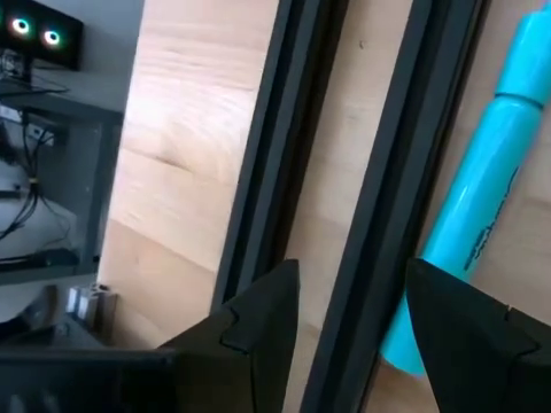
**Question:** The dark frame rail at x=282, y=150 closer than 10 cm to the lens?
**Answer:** no

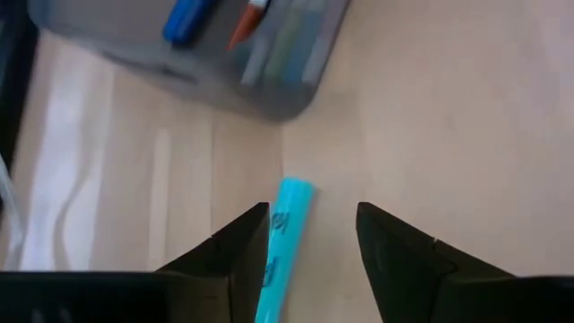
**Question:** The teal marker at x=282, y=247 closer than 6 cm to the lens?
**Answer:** no

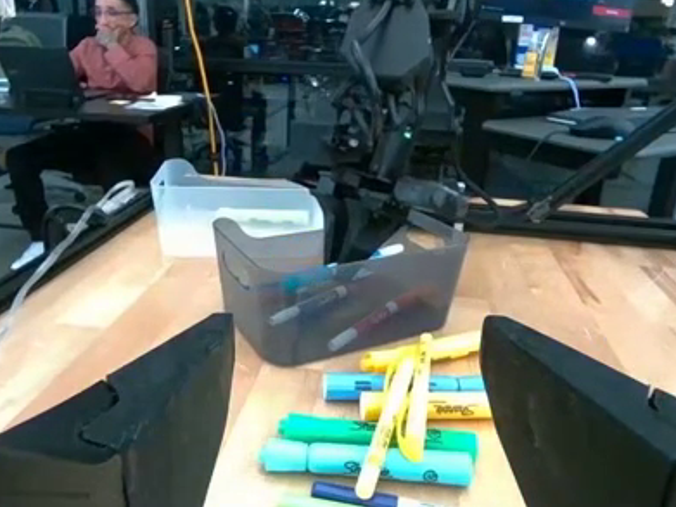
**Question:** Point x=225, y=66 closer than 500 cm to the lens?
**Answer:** yes

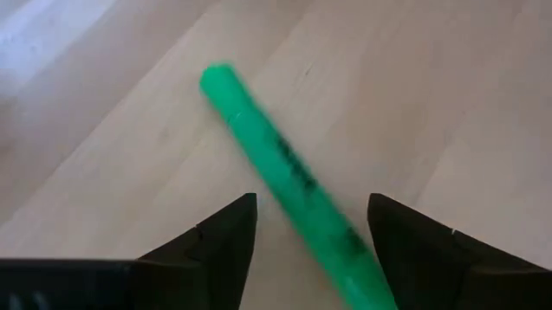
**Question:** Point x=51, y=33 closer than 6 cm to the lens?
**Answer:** no

